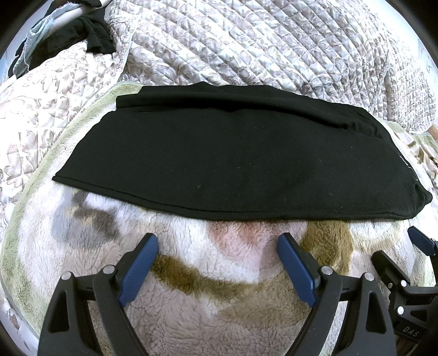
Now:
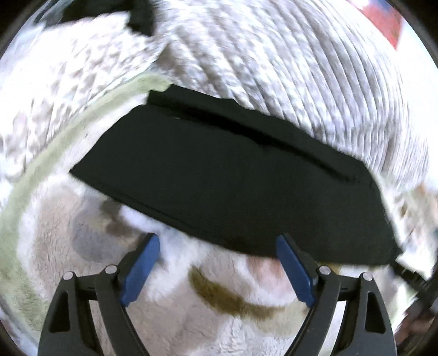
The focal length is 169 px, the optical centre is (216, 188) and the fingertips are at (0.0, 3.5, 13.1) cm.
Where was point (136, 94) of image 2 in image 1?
[108, 104]
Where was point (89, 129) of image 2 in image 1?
[68, 143]
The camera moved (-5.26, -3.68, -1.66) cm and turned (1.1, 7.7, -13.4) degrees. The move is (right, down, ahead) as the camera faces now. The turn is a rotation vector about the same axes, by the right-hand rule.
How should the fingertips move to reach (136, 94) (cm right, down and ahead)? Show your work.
Match in image 1: (108, 104)
Lens distortion: too large to triangulate
Depth by eye ≈ 23.4 cm
Right of the camera ≈ -13.9 cm
Down from the camera ≈ -16.2 cm
From the fingertips = (right, down, depth) - fingertips = (-13.9, -16.2, 23.4) - (0.0, 3.5, 13.1) = (-13.9, -19.7, 10.3) cm
Would the fingertips close on that exact spot? no
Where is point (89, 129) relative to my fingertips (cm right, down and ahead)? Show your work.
Match in image 1: (68, 143)
Lens distortion: too large to triangulate
Depth by eye ≈ 15.0 cm
Right of the camera ≈ -15.1 cm
Down from the camera ≈ -7.0 cm
From the fingertips = (right, down, depth) - fingertips = (-15.1, -7.0, 15.0) - (0.0, 3.5, 13.1) = (-15.1, -10.5, 1.9) cm
Would the fingertips close on that exact spot? no
